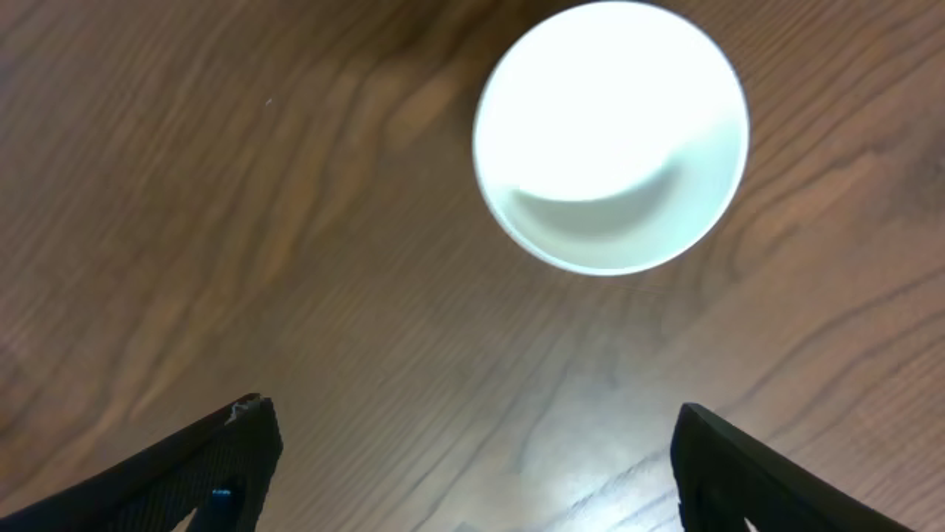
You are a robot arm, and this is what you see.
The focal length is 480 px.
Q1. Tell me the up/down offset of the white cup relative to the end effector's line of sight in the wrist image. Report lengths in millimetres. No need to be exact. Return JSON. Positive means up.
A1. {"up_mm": 29}

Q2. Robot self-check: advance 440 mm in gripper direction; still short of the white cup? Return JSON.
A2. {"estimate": false}

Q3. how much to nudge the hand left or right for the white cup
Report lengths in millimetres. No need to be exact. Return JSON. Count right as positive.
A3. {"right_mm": 75}

